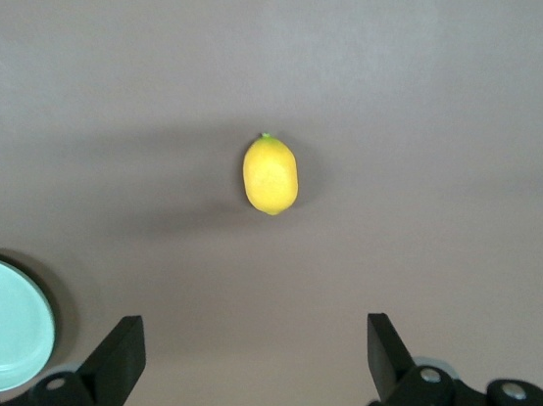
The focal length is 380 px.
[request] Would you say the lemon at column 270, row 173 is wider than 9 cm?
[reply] no
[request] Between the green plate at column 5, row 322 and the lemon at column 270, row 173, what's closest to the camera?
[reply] the lemon
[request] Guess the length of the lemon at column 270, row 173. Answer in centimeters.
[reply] approx. 9.2 cm
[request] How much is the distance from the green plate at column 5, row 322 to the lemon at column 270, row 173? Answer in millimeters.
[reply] approx. 418 mm
